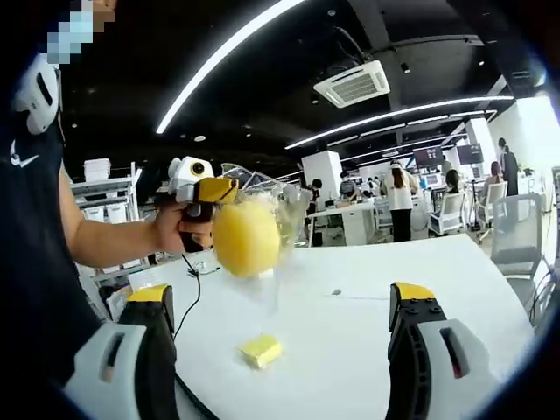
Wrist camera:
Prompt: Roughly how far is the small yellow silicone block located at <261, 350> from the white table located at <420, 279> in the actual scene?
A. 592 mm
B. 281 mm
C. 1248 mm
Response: A.

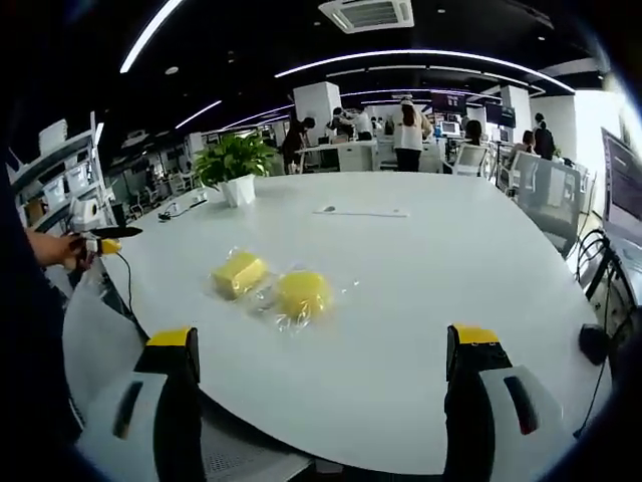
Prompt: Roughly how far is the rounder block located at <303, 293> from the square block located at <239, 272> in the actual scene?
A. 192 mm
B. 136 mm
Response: B.

